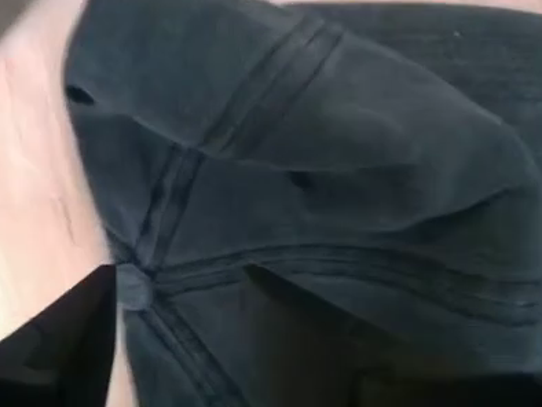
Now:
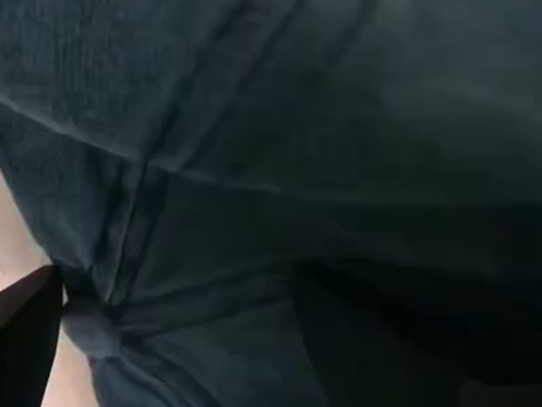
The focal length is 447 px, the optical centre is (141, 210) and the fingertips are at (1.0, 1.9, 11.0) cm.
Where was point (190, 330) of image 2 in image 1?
[198, 293]
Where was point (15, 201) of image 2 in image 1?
[92, 196]
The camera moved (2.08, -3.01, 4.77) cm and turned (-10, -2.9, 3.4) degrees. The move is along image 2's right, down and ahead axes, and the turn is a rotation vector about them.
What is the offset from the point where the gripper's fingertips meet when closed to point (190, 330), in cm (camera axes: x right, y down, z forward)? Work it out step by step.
Match in image 1: (198, 293)
Lens distortion: small
Corrected for the turn = (198, 293) rotated by (10, 2.9, -3.4) degrees = (223, 210)
Shift in y = 210 − 330 = -120 px
Pixels from centre = 210 − 210 = 0 px
Depth = (focal length × move down − pixels from centre × move ahead) / shift = (447 × (-3.01) − 0 × 4.77) / (-120) = (-1345.47 − 0) / (-120) = -1345.47 / (-120) = 11.2 cm
Right of the camera = (x − centre x) × depth / focal length = (190 − 141) × 11.2 / 447 = 1.2 cm
Down from the camera = (y − centre y) × depth / focal length = (330 − 210) × 11.2 / 447 = 3.0 cm
Offset = (right, down, depth) − fingertips = (1.2, 3.0, 11.2) − (1.0, 1.9, 11.0) = (0.2, 1.1, 0.2) cm
Would the fingertips close on that exact spot? maybe
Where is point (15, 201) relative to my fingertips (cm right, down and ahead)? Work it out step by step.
Match in image 1: (92, 196)
Lens distortion: small
Corrected for the turn = (92, 196) rotated by (10, 2.9, -3.4) degrees = (111, 119)
Shift in x = 111 − 15 = 96 px
Pixels from centre = 111 − 141 = -30 px
Depth = (focal length × move right − pixels from centre × move ahead) / shift = (447 × 2.08 − (-30) × 4.77) / 96 = (929.76 − (-143.1)) / 96 = 1072.86 / 96 = 11.2 cm
Right of the camera = (x − centre x) × depth / focal length = (15 − 141) × 11.2 / 447 = -3.2 cm
Down from the camera = (y − centre y) × depth / focal length = (201 − 210) × 11.2 / 447 = -0.2 cm
Offset = (right, down, depth) − fingertips = (-3.2, -0.2, 11.2) − (1.0, 1.9, 11.0) = (-4.2, -2.1, 0.2) cm
Would the fingertips close on that exact spot? no
